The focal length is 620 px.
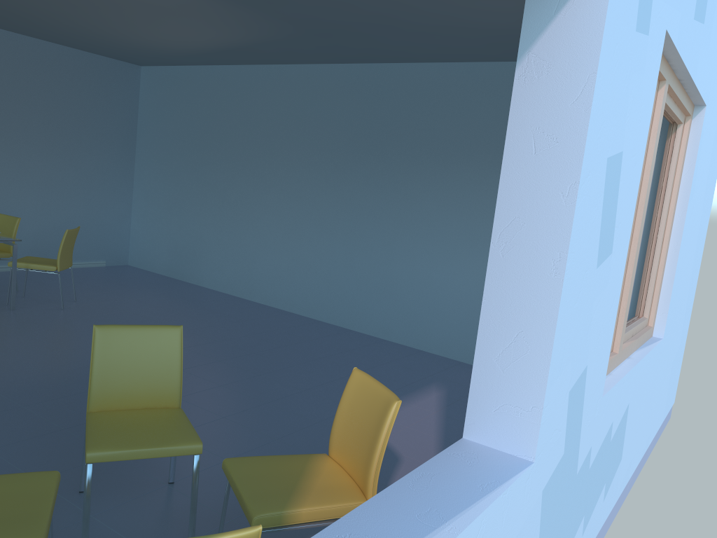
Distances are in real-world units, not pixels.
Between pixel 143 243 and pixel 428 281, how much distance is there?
4.14 meters

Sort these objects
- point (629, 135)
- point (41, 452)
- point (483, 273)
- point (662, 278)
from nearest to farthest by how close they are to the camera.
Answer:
point (629, 135)
point (41, 452)
point (662, 278)
point (483, 273)

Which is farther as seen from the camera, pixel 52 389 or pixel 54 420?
pixel 52 389

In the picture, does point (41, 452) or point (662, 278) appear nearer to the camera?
point (41, 452)

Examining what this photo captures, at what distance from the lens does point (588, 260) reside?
5.56 ft

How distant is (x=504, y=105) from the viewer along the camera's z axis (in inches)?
201

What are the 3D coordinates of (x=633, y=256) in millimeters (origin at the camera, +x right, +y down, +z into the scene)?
(1150, -54, 2598)

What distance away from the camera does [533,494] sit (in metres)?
1.63

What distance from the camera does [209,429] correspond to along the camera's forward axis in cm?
328

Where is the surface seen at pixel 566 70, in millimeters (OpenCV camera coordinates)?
(499, -477, 1492)

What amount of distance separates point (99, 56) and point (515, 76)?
6897 millimetres

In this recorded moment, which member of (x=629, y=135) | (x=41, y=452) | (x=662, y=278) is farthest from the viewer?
(x=662, y=278)

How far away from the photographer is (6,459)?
8.92 feet

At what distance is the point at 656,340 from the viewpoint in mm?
3377

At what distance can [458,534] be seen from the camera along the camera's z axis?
3.94 ft

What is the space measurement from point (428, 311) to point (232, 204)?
8.77ft

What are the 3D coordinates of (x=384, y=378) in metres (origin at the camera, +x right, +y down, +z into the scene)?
(0.18, 0.79, 4.49)

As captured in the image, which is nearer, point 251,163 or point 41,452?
point 41,452

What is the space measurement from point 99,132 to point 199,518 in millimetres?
6107

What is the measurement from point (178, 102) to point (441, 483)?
678 centimetres

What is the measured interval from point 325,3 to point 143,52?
346 cm

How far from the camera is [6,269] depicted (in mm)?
6739

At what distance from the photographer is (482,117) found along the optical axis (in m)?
5.20
